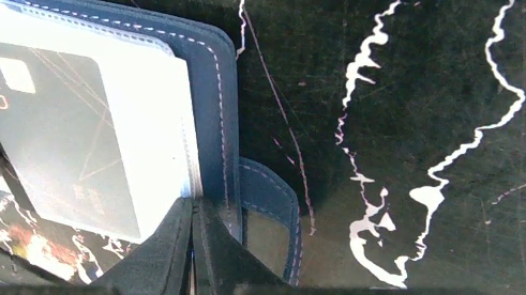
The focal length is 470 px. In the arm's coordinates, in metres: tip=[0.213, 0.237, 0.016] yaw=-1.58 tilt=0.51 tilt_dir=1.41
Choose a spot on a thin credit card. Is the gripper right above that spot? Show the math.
Thin credit card: at (31, 89)
Spot straight below the gripper: (199, 193)
Error right in the image ≈ -0.047 m
Error up in the image ≈ 0.037 m
Image right, in the arm's axes = (cos(yaw), sin(yaw)) = (cos(-1.58), sin(-1.58)) = (-0.009, -1.000)
Image up, in the arm's axes = (-sin(yaw), cos(yaw)) = (1.000, -0.009)
Move = error right × image right + error up × image up = -0.047 × (-0.009, -1.000) + 0.037 × (1.000, -0.009) = (0.037, 0.047) m
Goal = tip + move = (0.213, 0.237) + (0.037, 0.047) = (0.250, 0.284) m
Length of the move = √(0.037² + 0.047²) = 0.060 m
Lined up (within 0.02 m)? 0.060 ≥ 0.02, so no
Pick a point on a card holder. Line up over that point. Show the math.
Card holder: at (239, 183)
Spot straight below the gripper: (199, 193)
Error right in the image ≈ 0.015 m
Error up in the image ≈ 0.018 m
Image right, in the arm's axes = (cos(yaw), sin(yaw)) = (cos(-1.58), sin(-1.58)) = (-0.009, -1.000)
Image up, in the arm's axes = (-sin(yaw), cos(yaw)) = (1.000, -0.009)
Move = error right × image right + error up × image up = 0.015 × (-0.009, -1.000) + 0.018 × (1.000, -0.009) = (0.018, -0.015) m
Goal = tip + move = (0.213, 0.237) + (0.018, -0.015) = (0.231, 0.222) m
Length of the move = √(0.018² + (-0.015)²) = 0.023 m
Lined up before the move (within 0.02 m)? 0.023 ≥ 0.02, so no
